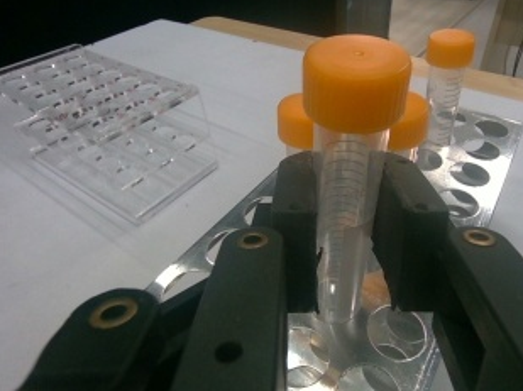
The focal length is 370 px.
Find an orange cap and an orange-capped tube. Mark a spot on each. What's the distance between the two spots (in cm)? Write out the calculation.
Orange cap: pixel (451, 41), depth ≈ 16.2 cm
Orange-capped tube: pixel (295, 122), depth ≈ 10.4 cm
Offset across the image ≈ 8.0 cm
Depth offset = 16.2 - 10.4 = 5.8 cm
Total distance = √(offset across the image² + depth offset²) = √(8.0² + 5.8²) = 9.9 cm
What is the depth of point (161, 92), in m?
0.263
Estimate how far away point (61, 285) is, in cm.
22.2
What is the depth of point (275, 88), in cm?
40.7
